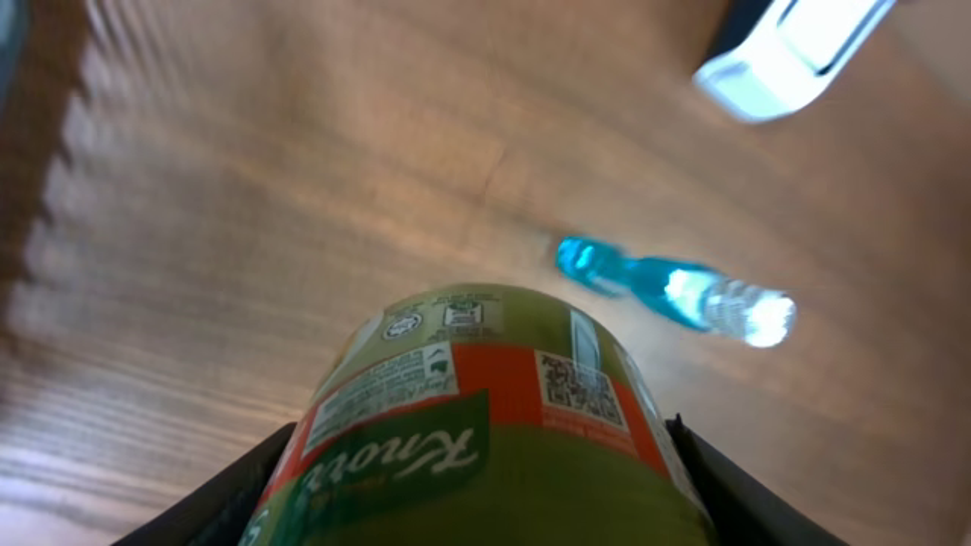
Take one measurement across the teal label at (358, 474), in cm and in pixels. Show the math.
True size ~ 2.7 cm
Edges: (287, 499), (489, 430)
Apparent size = sqrt((489 - 287)**2 + (499 - 430)**2) = 213 px
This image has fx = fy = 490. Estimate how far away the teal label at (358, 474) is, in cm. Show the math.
Depth = focal length * true size / apparent size = 490 * 2.7 / 213 = 6.2 cm
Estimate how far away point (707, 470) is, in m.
0.073
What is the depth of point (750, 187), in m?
0.465
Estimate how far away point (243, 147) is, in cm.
30.9
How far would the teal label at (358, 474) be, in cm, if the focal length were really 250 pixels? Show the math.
Depth = focal length * true size / apparent size = 250 * 2.7 / 213 = 3.2 cm
